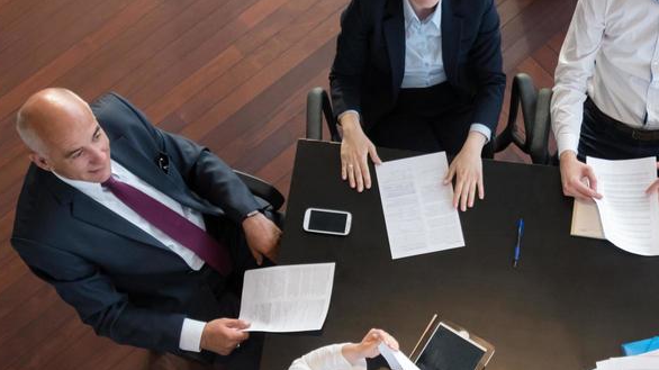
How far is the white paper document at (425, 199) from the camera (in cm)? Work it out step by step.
Edges: (410, 157), (428, 253)
Real size ~ 29.7 cm
Size in the image = sqrt((428 - 410)**2 + (253 - 157)**2) = 98 px
Focal length ~ 920 px
Depth = focal length * real size / size in the image = 920 * 29.7 / 98 = 278.8 cm
